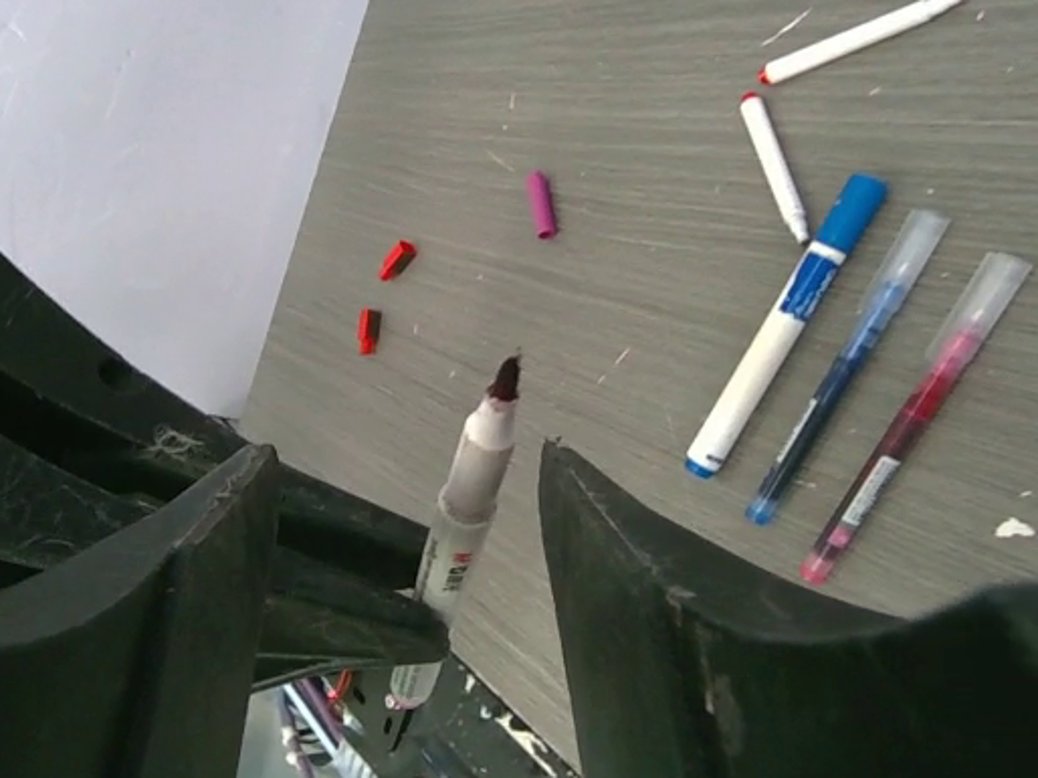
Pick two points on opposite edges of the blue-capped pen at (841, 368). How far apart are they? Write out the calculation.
True span ≈ 13.9 cm
Edges: (755, 519), (932, 213)
Apparent span = √((932 - 755)² + (519 - 213)²) = 354 px
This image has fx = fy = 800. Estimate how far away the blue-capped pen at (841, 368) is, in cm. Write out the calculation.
Distance = focal length · true span / apparent span = 800 · 13.9 / 354 = 31.4 cm
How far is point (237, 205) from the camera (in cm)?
74.9
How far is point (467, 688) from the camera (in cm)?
45.8
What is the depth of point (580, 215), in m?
0.456
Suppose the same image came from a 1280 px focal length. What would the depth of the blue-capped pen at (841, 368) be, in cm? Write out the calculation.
Distance = focal length · true span / apparent span = 1280 · 13.9 / 354 = 50.3 cm
